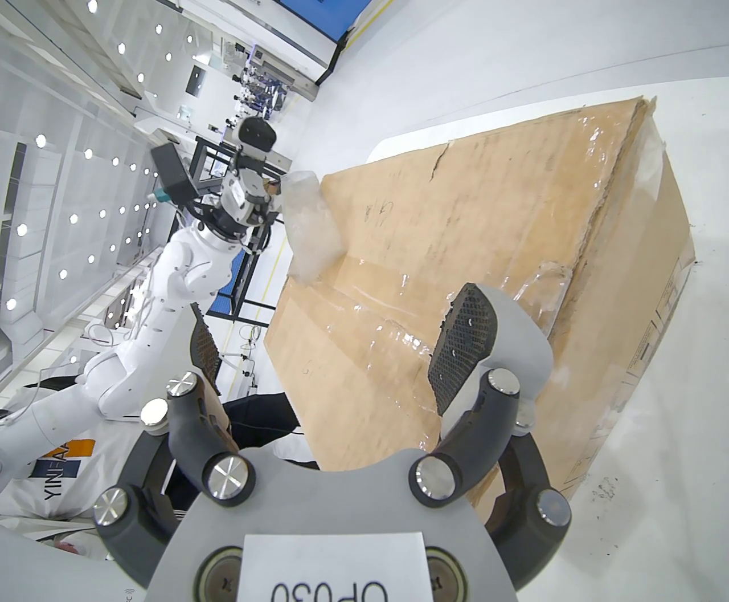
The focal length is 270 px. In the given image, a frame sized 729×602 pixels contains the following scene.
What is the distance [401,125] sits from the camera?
1775mm

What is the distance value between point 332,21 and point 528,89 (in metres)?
3.692

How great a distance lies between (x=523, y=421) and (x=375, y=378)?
90mm

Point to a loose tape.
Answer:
[308,221]

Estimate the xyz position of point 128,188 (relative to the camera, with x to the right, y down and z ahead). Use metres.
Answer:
(-4.371, -2.195, 5.430)

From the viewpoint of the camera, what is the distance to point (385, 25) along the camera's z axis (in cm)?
253.0

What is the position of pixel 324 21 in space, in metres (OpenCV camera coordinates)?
(-0.249, -3.594, 3.329)

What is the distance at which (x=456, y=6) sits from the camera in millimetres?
1568

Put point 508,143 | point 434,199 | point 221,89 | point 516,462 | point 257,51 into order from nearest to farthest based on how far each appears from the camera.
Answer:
point 516,462, point 508,143, point 434,199, point 257,51, point 221,89

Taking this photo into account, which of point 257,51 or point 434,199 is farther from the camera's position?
point 257,51

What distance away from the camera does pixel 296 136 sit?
4.201m

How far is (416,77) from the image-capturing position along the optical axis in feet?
5.829

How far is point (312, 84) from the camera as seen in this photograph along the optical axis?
3970 mm

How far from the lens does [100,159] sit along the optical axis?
4702 millimetres

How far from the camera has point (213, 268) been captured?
430 mm

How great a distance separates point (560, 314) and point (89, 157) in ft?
21.941

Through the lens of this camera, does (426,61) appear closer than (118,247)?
Yes

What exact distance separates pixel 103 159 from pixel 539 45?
6.555m
